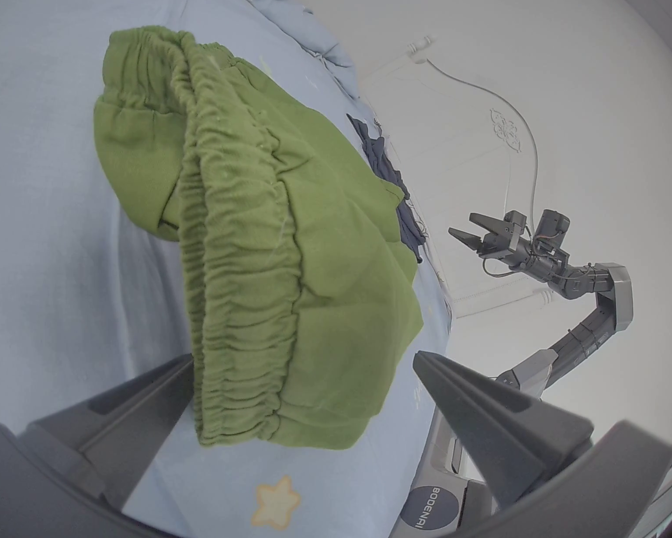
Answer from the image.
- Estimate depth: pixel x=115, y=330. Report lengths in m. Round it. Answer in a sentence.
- The camera is separated from pixel x=115, y=330 by 0.06 m.
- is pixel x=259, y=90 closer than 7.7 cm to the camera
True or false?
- false
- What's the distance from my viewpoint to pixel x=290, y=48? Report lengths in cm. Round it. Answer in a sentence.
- The range from the camera to pixel x=290, y=48 is 37 cm.
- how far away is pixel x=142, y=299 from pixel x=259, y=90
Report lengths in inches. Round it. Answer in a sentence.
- The real-world distance between pixel x=259, y=90 and pixel x=142, y=299 is approximately 9 in.
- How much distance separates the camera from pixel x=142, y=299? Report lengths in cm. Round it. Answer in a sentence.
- In this image, the depth of pixel x=142, y=299 is roughly 8 cm.
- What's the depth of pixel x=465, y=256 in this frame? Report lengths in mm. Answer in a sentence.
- The camera sees pixel x=465, y=256 at a depth of 878 mm.
